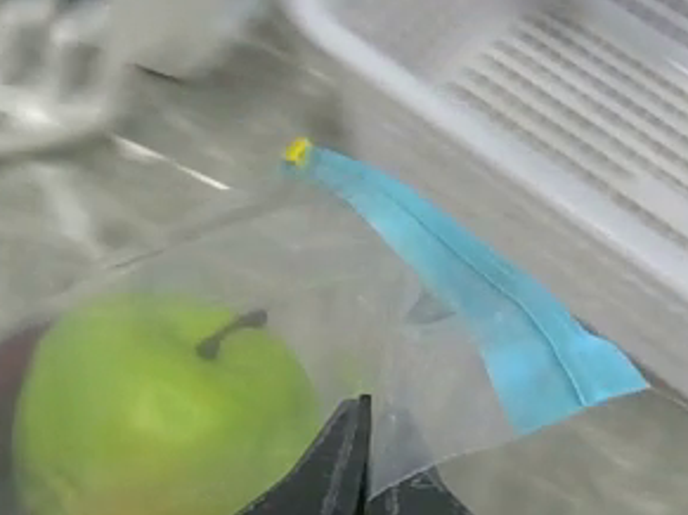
Is the camera closer to the point at (440, 81) than to the point at (594, 414)?
(a) Yes
(b) No
(b)

how far is the point at (440, 81) from the point at (119, 48) in real life
(a) 809 millimeters
(b) 1744 millimeters
(c) 174 millimeters
(d) 375 millimeters
(c)

Let me know the depth of the point at (521, 57).
(a) 511 millimeters
(b) 259 millimeters
(a)

Measure how far the point at (594, 414) and the point at (173, 239) are from each other.
(a) 82 millimeters
(b) 200 millimeters
(c) 128 millimeters
(d) 53 millimeters
(b)

